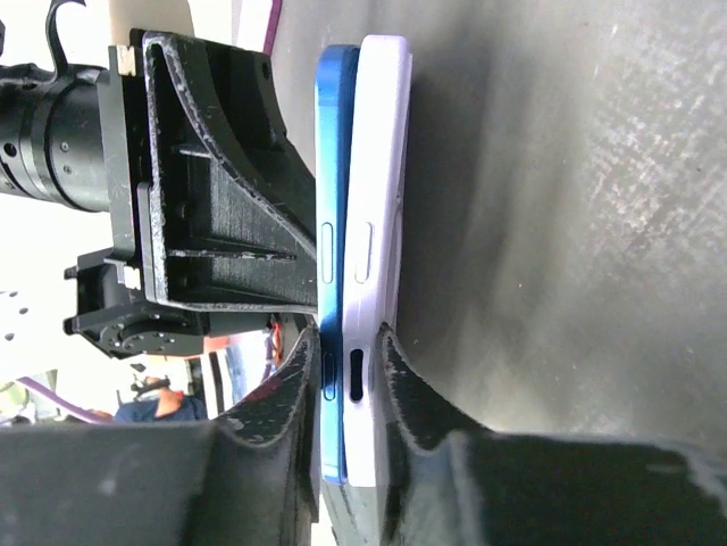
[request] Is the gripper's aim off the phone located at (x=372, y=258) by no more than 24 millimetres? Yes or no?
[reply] No
